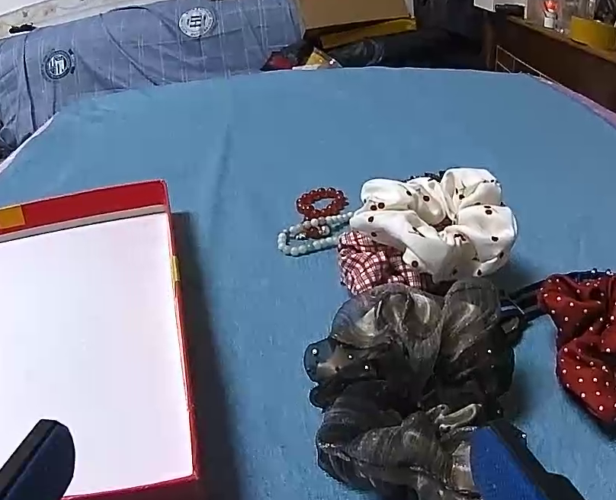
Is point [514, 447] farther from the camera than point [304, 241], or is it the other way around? Point [304, 241].
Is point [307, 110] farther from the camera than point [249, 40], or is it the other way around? Point [249, 40].
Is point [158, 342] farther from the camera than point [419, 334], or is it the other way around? Point [158, 342].
